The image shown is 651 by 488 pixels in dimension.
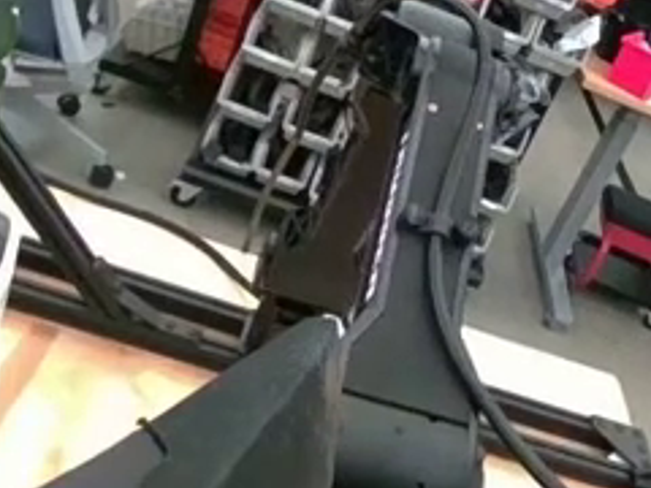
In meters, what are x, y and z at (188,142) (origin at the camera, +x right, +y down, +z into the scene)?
(-0.400, -0.308, 2.688)

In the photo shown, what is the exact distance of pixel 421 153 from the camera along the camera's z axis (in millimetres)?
395

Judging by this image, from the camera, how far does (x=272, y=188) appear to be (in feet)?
7.866

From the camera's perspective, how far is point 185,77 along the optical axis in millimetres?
2779

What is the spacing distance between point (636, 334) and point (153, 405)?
234.4cm

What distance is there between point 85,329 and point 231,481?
71.8cm

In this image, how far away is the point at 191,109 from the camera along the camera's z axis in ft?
9.286

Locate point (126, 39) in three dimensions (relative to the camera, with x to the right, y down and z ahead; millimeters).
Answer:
(-615, -646, 2824)

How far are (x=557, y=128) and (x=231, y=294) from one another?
3374mm

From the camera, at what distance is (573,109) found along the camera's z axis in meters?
4.237

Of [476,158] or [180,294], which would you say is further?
[180,294]

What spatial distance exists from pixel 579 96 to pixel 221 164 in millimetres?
2559

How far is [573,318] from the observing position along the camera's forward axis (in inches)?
107.18

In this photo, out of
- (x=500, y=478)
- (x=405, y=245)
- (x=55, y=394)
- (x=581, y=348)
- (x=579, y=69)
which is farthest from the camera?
(x=581, y=348)

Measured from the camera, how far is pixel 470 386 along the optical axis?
1.136 feet

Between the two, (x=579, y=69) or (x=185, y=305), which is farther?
(x=579, y=69)

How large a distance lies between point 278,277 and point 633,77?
1.815 meters

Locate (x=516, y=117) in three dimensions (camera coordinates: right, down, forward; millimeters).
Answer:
(512, -336, 2282)

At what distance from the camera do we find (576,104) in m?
4.313

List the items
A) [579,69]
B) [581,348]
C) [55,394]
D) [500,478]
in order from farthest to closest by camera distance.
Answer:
1. [581,348]
2. [579,69]
3. [500,478]
4. [55,394]

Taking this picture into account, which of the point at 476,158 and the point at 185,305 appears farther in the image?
the point at 185,305

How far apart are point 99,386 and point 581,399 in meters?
0.474

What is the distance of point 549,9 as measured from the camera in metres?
2.097
